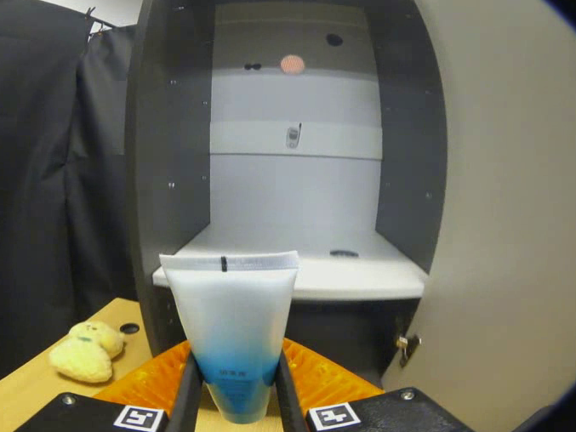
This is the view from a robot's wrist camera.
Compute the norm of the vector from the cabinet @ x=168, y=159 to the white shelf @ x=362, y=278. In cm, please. about 29.2 cm
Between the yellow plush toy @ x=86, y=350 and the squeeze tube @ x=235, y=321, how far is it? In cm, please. about 48.8 cm
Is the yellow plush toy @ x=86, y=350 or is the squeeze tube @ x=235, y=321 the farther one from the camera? the yellow plush toy
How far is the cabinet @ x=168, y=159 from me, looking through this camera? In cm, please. about 32.6 cm
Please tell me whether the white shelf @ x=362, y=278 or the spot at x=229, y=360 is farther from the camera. the white shelf @ x=362, y=278
